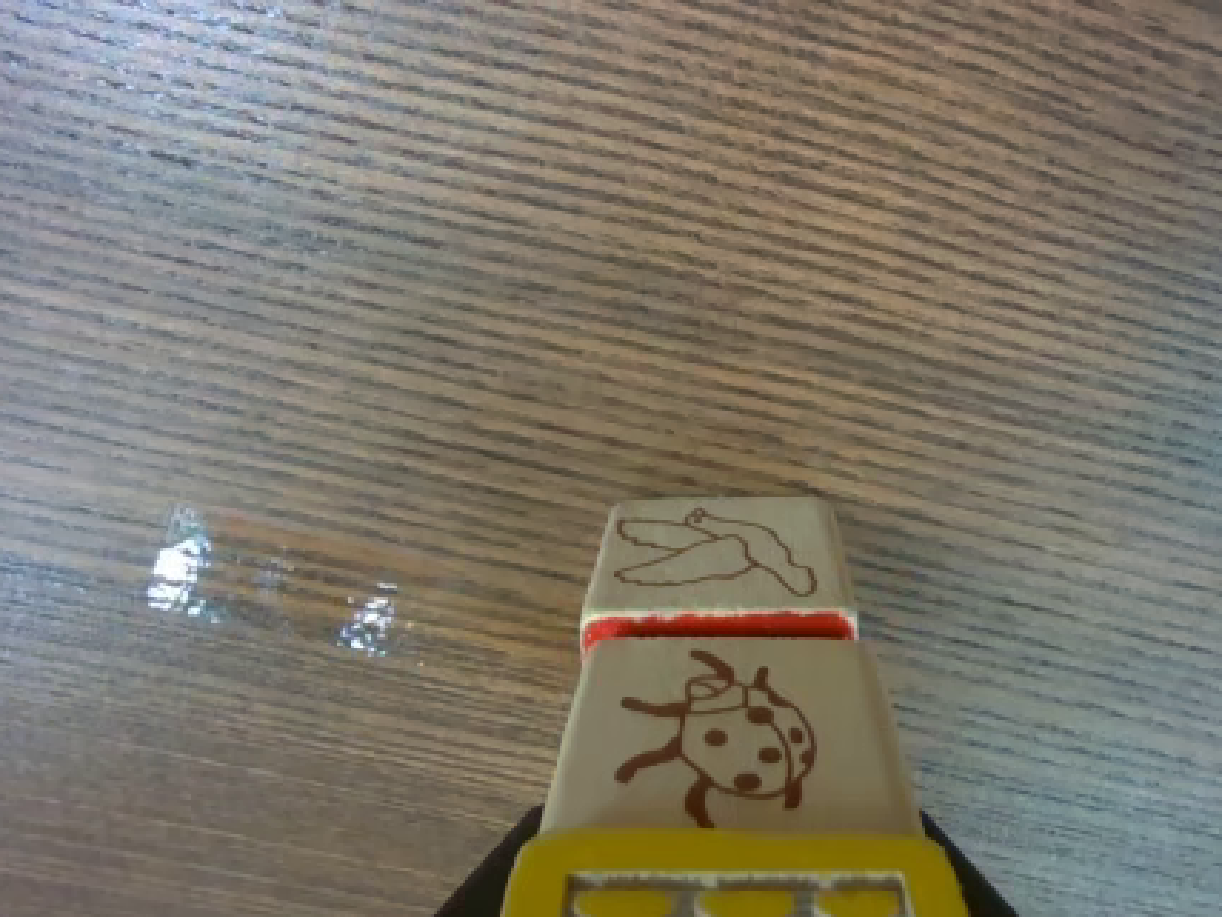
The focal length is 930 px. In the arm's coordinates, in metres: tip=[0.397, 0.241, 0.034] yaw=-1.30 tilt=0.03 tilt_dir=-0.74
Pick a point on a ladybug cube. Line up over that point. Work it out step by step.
Ladybug cube: pixel (735, 738)
Spot straight below the gripper: (725, 632)
Offset right in the image ≈ 0.001 m
Offset up in the image ≈ 0.022 m (measured parallel to the ground, though from here the point appears below the landing spot)
Image right, in the arm's axes = (cos(yaw), sin(yaw)) = (cos(-1.30), sin(-1.30)) = (0.267, -0.964)
Image up, in the arm's axes = (-sin(yaw), cos(yaw)) = (0.964, 0.267)
Move = offset right × image right + offset up × image up = 0.001 × (0.267, -0.964) + 0.022 × (0.964, 0.267) = (0.021, 0.005) m
New position = tip + move = (0.397, 0.241) + (0.021, 0.005) = (0.418, 0.246) m
Length of the move = √(0.021² + 0.005²) = 0.022 m
Lined up already (within 0.02 m)? 0.022 ≥ 0.02, so no
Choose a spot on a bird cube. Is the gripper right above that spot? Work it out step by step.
Bird cube: pixel (712, 555)
Spot straight below the gripper: (725, 632)
Offset right in the image ≈ -0.001 m
Offset up in the image ≈ 0.022 m
Image right, in the arm's axes = (cos(yaw), sin(yaw)) = (cos(-1.30), sin(-1.30)) = (0.267, -0.964)
Image up, in the arm's axes = (-sin(yaw), cos(yaw)) = (0.964, 0.267)
Move = offset right × image right + offset up × image up = -0.001 × (0.267, -0.964) + 0.022 × (0.964, 0.267) = (0.021, 0.007) m
New position = tip + move = (0.397, 0.241) + (0.021, 0.007) = (0.418, 0.248) m
Length of the move = √(0.021² + 0.007²) = 0.022 m
Lined up (within 0.02 m)? 0.022 ≥ 0.02, so no
